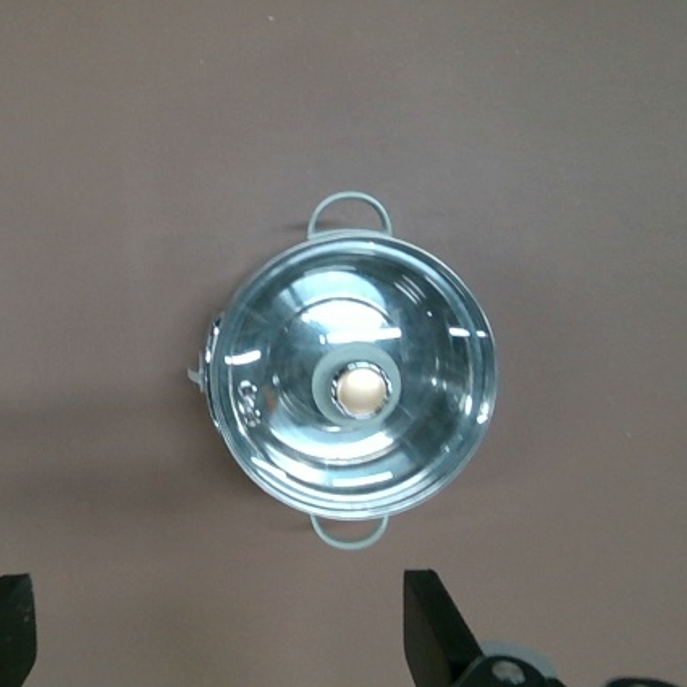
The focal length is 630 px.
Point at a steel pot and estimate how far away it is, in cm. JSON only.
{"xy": [345, 375], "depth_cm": 46.9}
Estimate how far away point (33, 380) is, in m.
0.655
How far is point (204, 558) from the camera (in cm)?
66.9
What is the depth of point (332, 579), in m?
0.669
